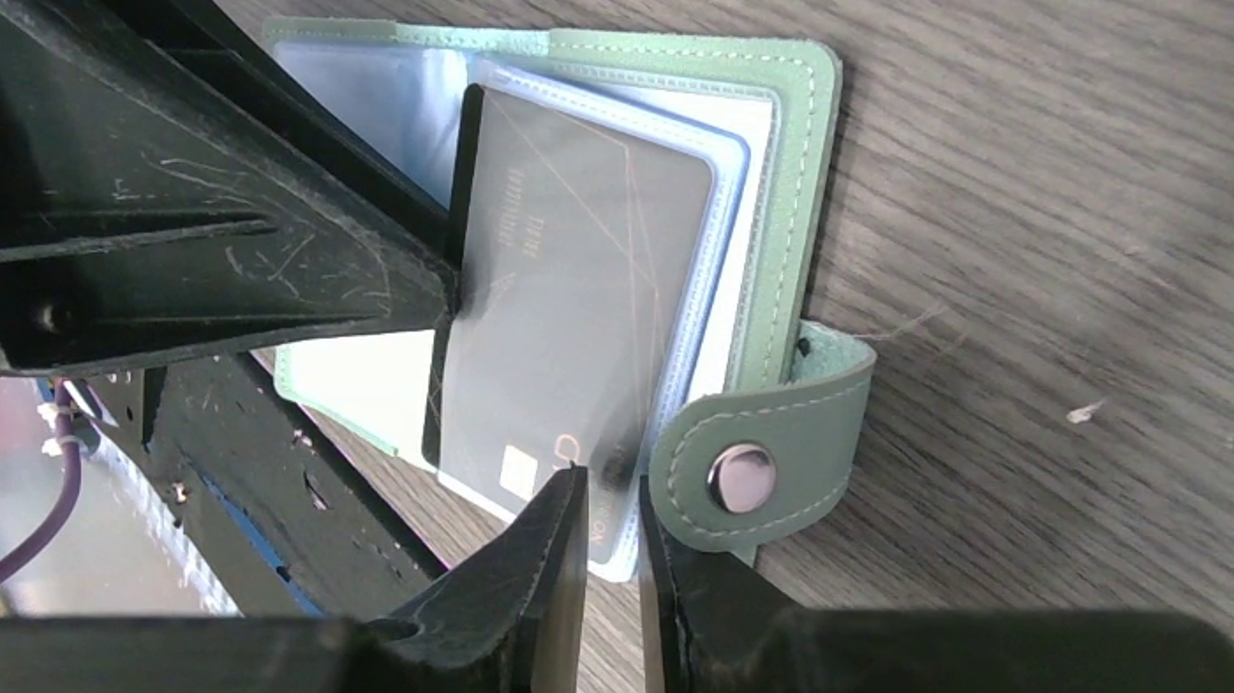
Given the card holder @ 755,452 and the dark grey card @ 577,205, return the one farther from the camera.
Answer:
the dark grey card
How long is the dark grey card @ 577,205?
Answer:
It comes to about 8.2 cm.
